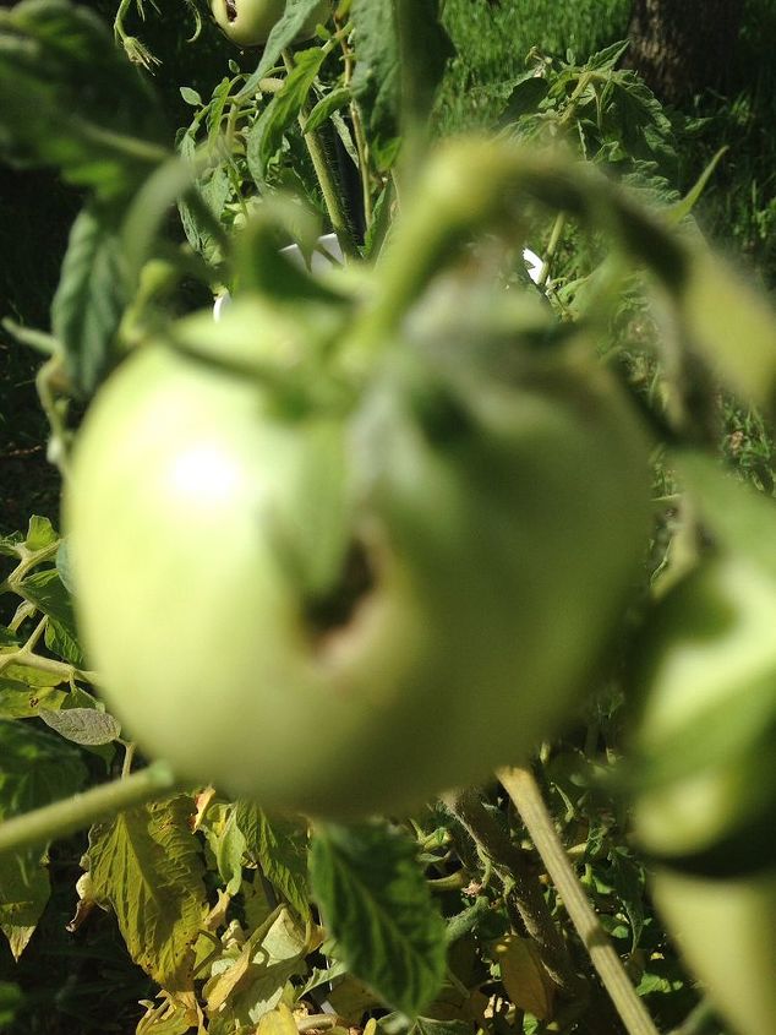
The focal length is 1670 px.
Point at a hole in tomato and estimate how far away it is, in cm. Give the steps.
Pixel: (342, 595)
Endpoints: (315, 637), (367, 554)
Size in the image = √((367 − 315)² + (637 − 554)²) = 98 px
Actual size ≈ 1.1 cm
Distance from the camera = focal length × actual size ÷ size in the image = 1670 × 1.1 ÷ 98 = 18.7 cm
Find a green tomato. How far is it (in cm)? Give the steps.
Pixel: (348, 568)
Endpoints: (74, 568), (637, 564)
Size in the image = √((637 − 74)² + (568 − 564)²) = 563 px
Actual size ≈ 6.5 cm
Distance from the camera = focal length × actual size ÷ size in the image = 1670 × 6.5 ÷ 563 = 19.3 cm
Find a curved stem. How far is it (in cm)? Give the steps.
Pixel: (498, 206)
Endpoints: (381, 260), (623, 194)
Size in the image = √((623 − 381)² + (260 − 194)²) = 251 px
Actual size ≈ 2.9 cm
Distance from the camera = focal length × actual size ÷ size in the image = 1670 × 2.9 ÷ 251 = 19.3 cm
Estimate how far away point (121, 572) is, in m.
0.199
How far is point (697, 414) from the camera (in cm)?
21.4
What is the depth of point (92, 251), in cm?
23.1
